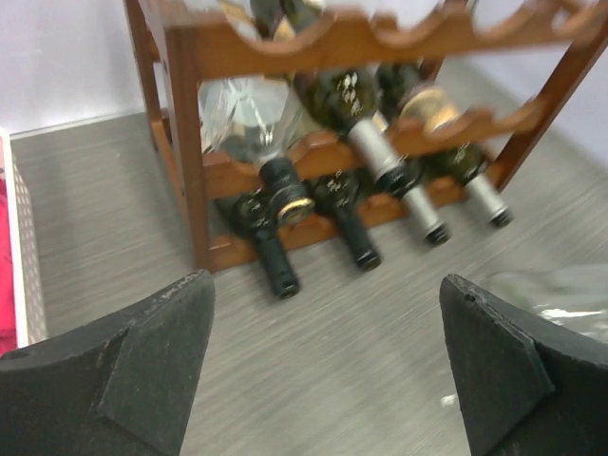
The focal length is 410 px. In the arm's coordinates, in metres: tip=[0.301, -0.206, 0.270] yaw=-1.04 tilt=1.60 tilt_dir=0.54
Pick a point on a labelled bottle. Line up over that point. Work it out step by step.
Labelled bottle: pixel (245, 209)
Spot straight below the gripper: (276, 452)
Gap right in the image ≈ -0.053 m
Gap up in the image ≈ 0.189 m
Image right, in the arm's axes = (cos(yaw), sin(yaw)) = (cos(-1.04), sin(-1.04)) = (0.506, -0.862)
Image up, in the arm's axes = (-sin(yaw), cos(yaw)) = (0.862, 0.506)
Move = gap right * image right + gap up * image up = -0.053 * (0.506, -0.862) + 0.189 * (0.862, 0.506) = (0.136, 0.141) m
Target = tip + move = (0.301, -0.206) + (0.136, 0.141) = (0.437, -0.065) m
Length of the move = sqrt(0.136^2 + 0.141^2) = 0.196 m
Lined up already (within 0.02 m)? 0.196 >= 0.02, so no
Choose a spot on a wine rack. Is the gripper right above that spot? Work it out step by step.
Wine rack: pixel (183, 38)
Spot straight below the gripper: (276, 452)
Gap right in the image ≈ -0.083 m
Gap up in the image ≈ 0.141 m
Image right, in the arm's axes = (cos(yaw), sin(yaw)) = (cos(-1.04), sin(-1.04)) = (0.506, -0.862)
Image up, in the arm's axes = (-sin(yaw), cos(yaw)) = (0.862, 0.506)
Move = gap right * image right + gap up * image up = -0.083 * (0.506, -0.862) + 0.141 * (0.862, 0.506) = (0.080, 0.143) m
Target = tip + move = (0.301, -0.206) + (0.080, 0.143) = (0.381, -0.063) m
Length of the move = sqrt(0.080^2 + 0.143^2) = 0.164 m
Lined up (within 0.02 m)? 0.164 >= 0.02, so no
